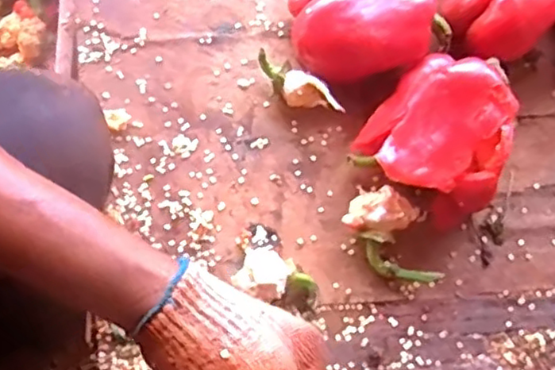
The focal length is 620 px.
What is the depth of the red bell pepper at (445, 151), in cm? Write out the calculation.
Opposite edges: (496, 60), (391, 182)
Actual size: about 12.1 cm
Size in the image = sqrt((496 - 391)^2 + (182 - 60)^2) = 161 px
Distance from the camera = focal length * actual size / size in the image = 620 * 12.1 / 161 = 46.6 cm
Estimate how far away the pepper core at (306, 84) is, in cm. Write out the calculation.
Opposite edges: (259, 66), (344, 111)
Actual size: about 7.7 cm
Size in the image = sqrt((344 - 259)^2 + (111 - 66)^2) = 96 px
Distance from the camera = focal length * actual size / size in the image = 620 * 7.7 / 96 = 49.7 cm
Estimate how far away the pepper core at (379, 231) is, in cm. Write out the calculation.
Opposite edges: (370, 189), (430, 284)
Actual size: about 8.5 cm
Size in the image = sqrt((430 - 370)^2 + (284 - 189)^2) = 112 px
Distance from the camera = focal length * actual size / size in the image = 620 * 8.5 / 112 = 47.1 cm
